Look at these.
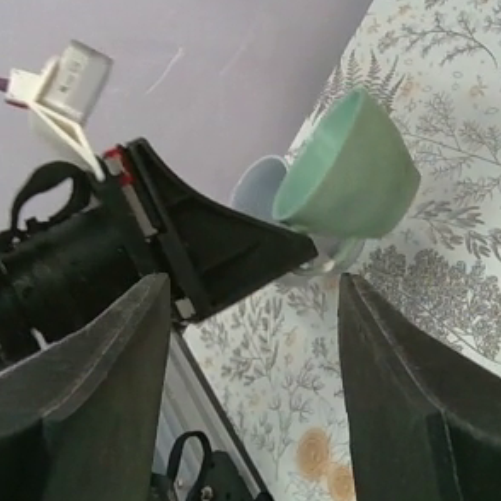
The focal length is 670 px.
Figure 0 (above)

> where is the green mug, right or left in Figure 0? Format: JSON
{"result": "right"}
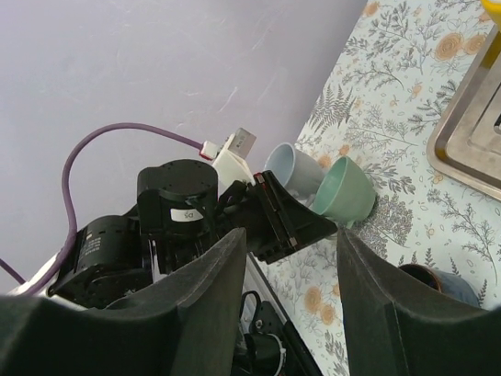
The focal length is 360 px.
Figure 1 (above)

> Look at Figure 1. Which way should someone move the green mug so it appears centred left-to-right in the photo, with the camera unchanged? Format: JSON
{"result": "left"}
